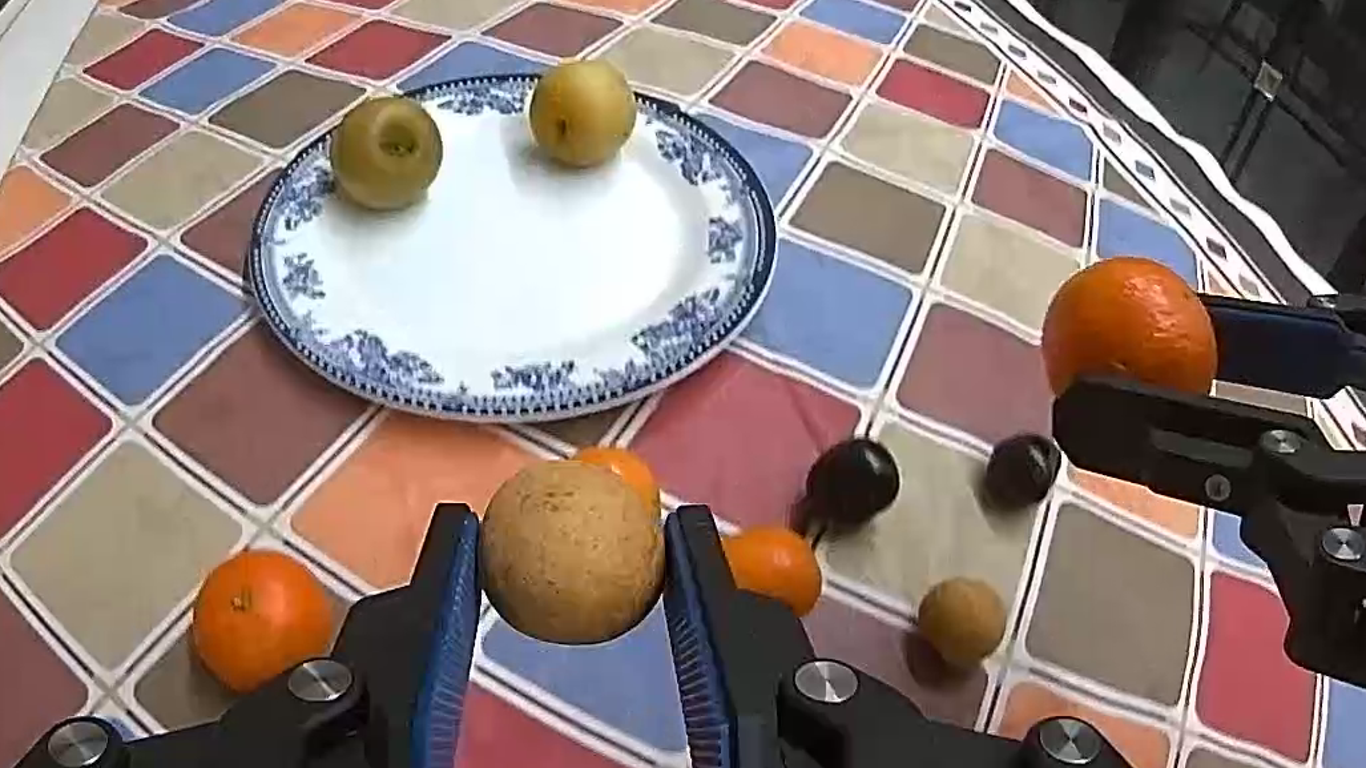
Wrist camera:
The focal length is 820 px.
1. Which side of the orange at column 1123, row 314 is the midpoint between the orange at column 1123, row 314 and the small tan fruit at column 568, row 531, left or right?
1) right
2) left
2
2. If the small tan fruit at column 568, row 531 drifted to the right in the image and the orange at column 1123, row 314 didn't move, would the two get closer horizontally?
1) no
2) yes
2
